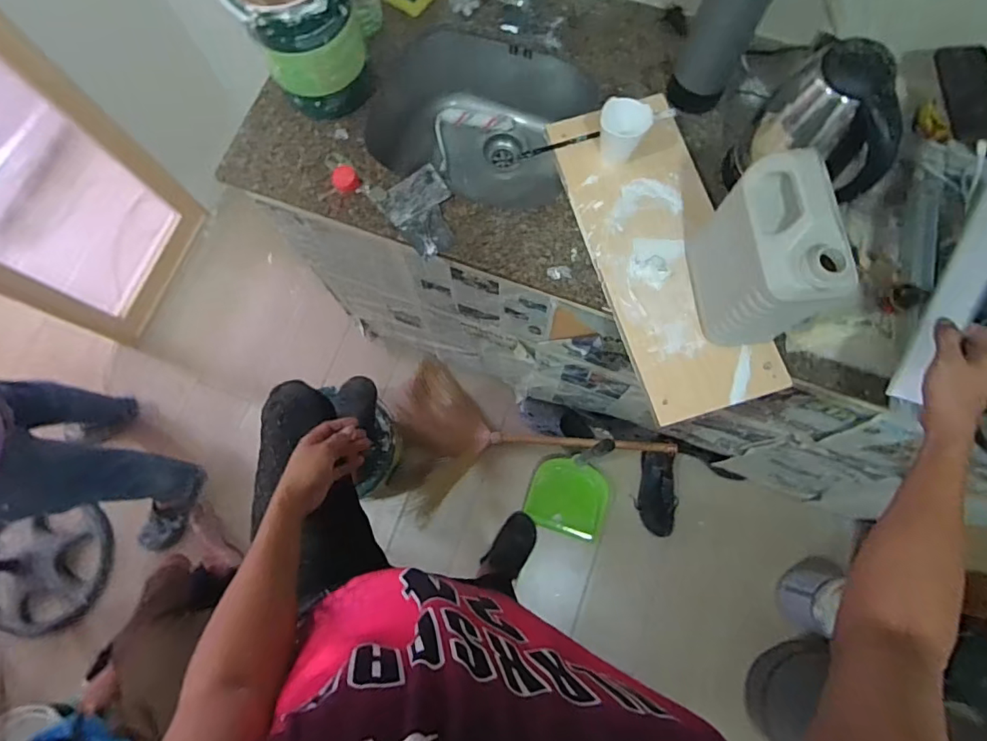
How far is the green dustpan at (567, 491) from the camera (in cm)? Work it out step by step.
Endpoints: (587, 449), (587, 541)
Real size ≈ 28.9 cm
Apparent size = 541 - 449 = 92 px
Focal length ≈ 520 px
Depth = focal length × real size / apparent size = 520 × 28.9 / 92 = 163.3 cm
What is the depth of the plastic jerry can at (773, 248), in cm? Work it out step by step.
Endpoints: (755, 162), (803, 323)
Real size ≈ 22.4 cm
Apparent size = √((803 - 755)² + (323 - 162)²) = 168 px
Depth = focal length × real size / apparent size = 520 × 22.4 / 168 = 69.3 cm
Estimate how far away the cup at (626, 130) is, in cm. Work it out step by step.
Endpoints: (621, 97), (621, 163)
Real size ≈ 10.4 cm
Apparent size = 163 - 97 = 66 px
Depth = focal length × real size / apparent size = 520 × 10.4 / 66 = 81.9 cm
